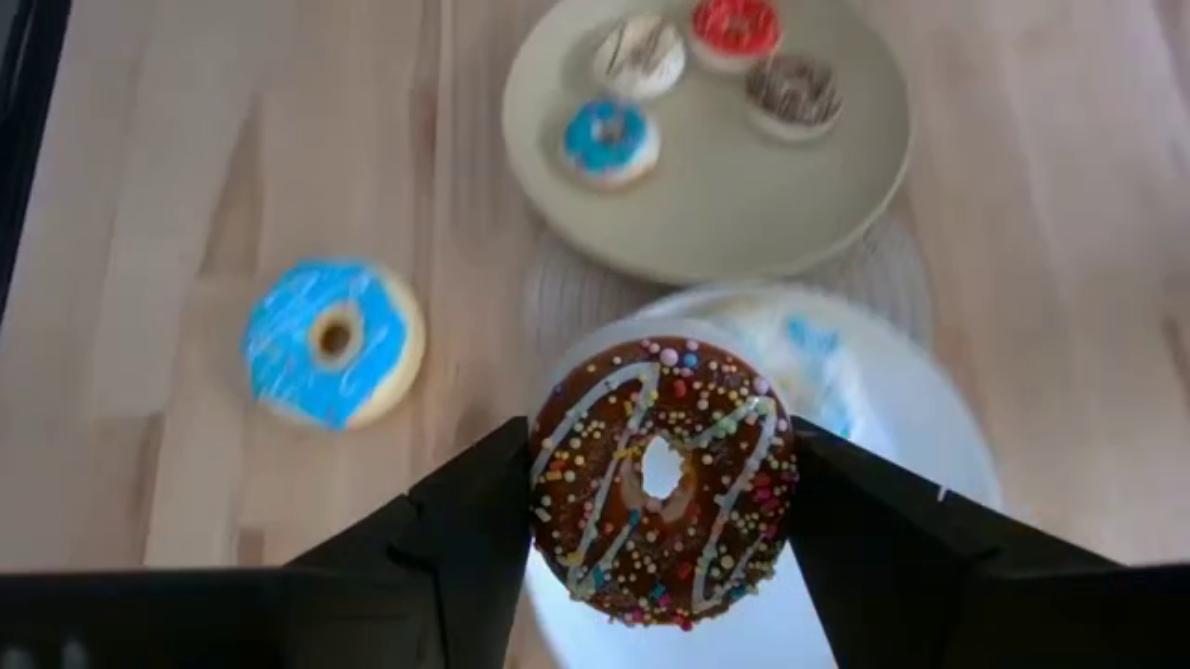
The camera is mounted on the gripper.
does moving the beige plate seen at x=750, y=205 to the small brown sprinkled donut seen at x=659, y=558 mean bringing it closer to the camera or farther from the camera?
closer
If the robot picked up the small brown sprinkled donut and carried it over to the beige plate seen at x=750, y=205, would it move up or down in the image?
up
